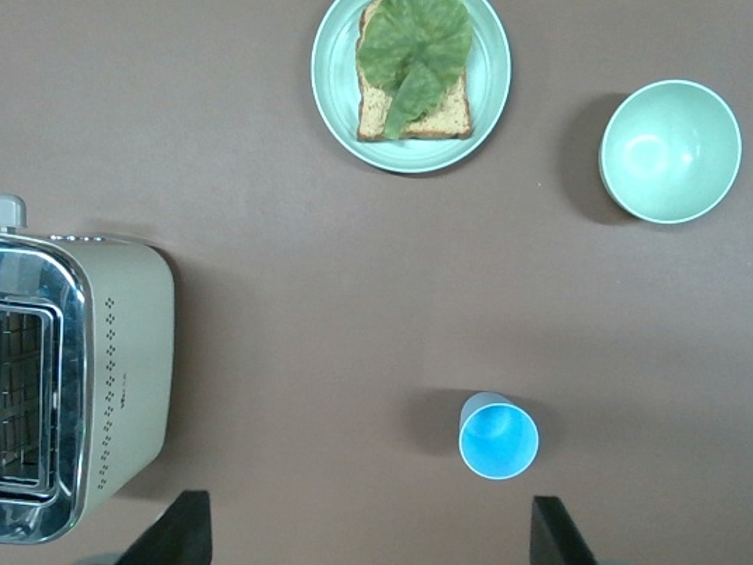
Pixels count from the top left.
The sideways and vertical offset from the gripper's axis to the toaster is 25.4 centimeters left and 4.0 centimeters up.
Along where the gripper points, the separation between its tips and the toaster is 25.4 centimeters.
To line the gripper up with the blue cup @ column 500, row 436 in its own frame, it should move 11.2 centimeters right and 10.1 centimeters down.
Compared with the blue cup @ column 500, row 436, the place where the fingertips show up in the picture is lower.
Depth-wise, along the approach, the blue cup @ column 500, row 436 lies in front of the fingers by 41.7 centimeters.
